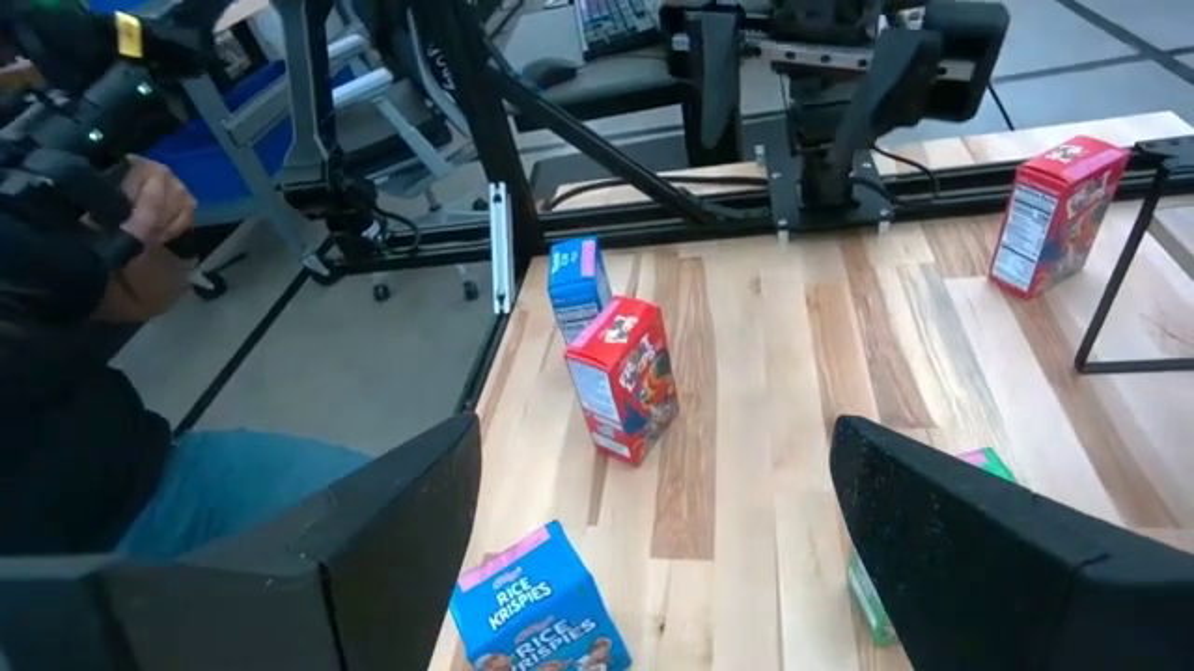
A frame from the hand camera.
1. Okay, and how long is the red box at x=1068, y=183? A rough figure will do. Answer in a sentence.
I'd guess 141 mm.
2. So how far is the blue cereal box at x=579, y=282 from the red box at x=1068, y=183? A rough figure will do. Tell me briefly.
About 396 mm apart.
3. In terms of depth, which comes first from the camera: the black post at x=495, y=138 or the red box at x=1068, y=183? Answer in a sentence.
It looks like the red box is nearer.
